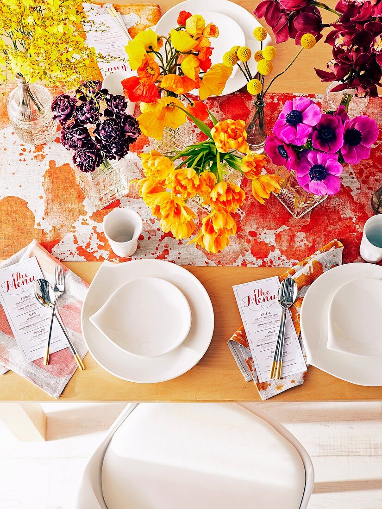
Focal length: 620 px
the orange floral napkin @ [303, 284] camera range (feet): 4.2
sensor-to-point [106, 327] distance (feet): 3.9
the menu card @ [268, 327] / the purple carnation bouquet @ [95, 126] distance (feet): 1.7
